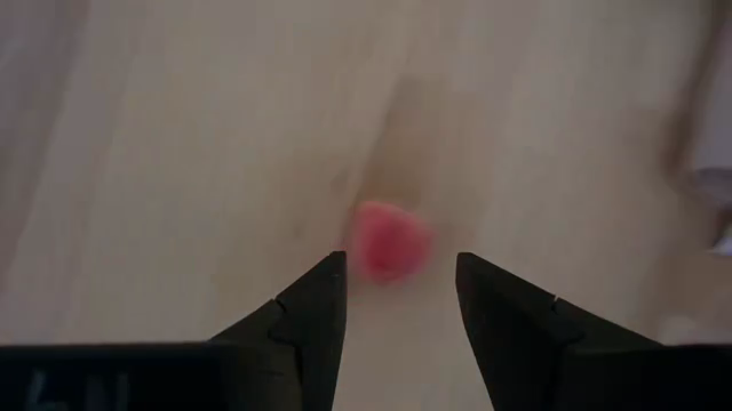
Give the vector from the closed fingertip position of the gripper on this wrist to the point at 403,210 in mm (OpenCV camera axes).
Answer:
(3, -19, 35)

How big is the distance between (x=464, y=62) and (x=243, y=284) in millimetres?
121

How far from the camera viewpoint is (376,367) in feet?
0.48

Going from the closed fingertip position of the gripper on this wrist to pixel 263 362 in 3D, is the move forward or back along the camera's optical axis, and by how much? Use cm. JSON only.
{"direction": "back", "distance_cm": 6.6}

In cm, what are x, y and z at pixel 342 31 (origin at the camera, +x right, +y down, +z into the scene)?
(-1.0, -6.7, 13.8)

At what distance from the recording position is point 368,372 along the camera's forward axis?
14.7cm

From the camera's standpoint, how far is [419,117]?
0.14 meters

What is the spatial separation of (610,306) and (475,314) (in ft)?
0.33

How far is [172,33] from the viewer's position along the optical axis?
13.2 cm

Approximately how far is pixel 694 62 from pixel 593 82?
0.04 metres

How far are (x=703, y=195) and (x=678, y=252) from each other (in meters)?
0.03

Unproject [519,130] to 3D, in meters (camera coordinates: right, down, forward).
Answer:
(0.060, -0.031, 0.147)

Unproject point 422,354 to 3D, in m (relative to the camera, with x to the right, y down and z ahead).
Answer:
(0.022, 0.059, 0.149)

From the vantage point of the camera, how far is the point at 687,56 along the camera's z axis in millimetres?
152

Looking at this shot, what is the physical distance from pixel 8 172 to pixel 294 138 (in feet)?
0.33

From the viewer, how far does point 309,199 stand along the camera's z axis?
0.461 feet

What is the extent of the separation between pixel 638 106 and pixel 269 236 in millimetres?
159

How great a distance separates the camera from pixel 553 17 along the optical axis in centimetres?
14.6

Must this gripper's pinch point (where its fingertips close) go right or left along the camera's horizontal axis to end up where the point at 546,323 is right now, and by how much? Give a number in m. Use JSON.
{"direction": "right", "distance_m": 0.021}

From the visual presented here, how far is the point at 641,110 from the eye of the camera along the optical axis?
152 mm

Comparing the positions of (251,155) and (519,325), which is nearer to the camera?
(519,325)

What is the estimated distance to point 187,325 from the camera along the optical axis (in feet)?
0.46

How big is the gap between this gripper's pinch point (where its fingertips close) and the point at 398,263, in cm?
3.5

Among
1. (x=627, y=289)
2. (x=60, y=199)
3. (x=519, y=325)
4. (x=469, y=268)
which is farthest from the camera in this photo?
(x=627, y=289)

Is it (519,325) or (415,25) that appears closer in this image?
(519,325)

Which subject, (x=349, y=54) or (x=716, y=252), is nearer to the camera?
(x=349, y=54)

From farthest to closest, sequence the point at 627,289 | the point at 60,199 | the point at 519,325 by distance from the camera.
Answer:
the point at 627,289 > the point at 60,199 > the point at 519,325
